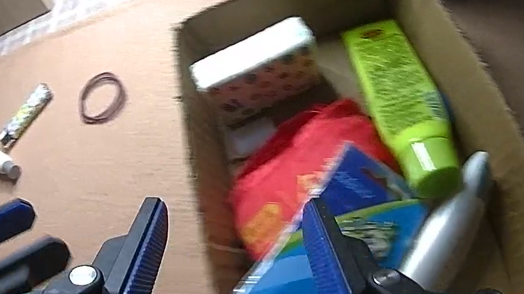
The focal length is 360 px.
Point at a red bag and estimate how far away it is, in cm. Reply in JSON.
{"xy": [276, 182], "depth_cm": 20.0}
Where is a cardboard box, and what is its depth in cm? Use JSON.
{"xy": [514, 259], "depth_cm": 15.2}
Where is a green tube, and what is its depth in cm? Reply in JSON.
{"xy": [406, 105], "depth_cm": 19.6}
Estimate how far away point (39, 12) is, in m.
0.437
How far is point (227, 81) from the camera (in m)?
0.215
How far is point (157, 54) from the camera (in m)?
0.329
